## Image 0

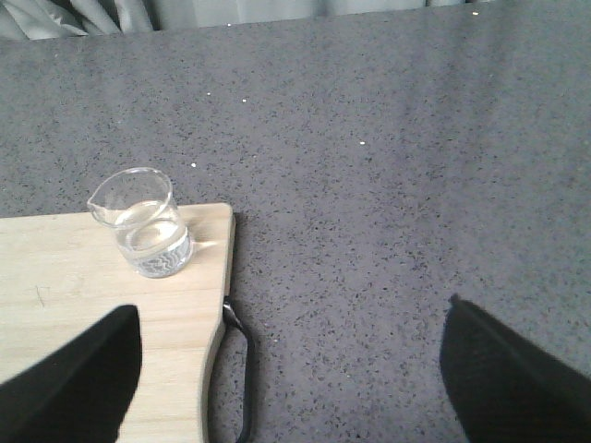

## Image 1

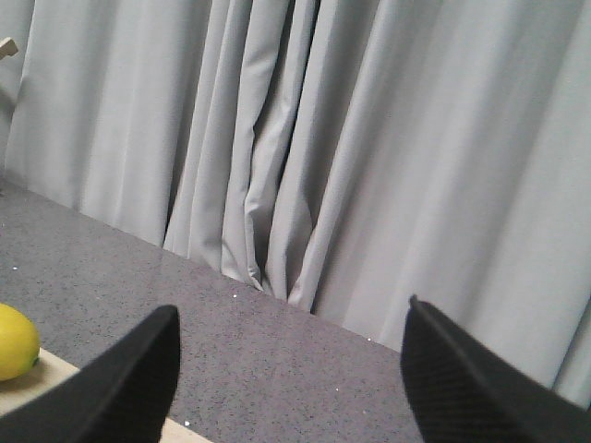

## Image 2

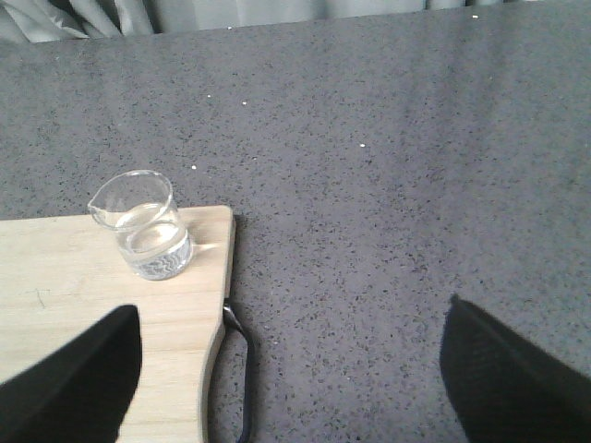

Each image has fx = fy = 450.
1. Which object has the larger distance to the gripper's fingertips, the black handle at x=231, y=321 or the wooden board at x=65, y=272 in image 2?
wooden board
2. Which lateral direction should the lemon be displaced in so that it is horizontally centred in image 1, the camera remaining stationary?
right
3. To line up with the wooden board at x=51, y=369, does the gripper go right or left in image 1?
left
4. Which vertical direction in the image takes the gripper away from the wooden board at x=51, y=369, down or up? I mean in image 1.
up
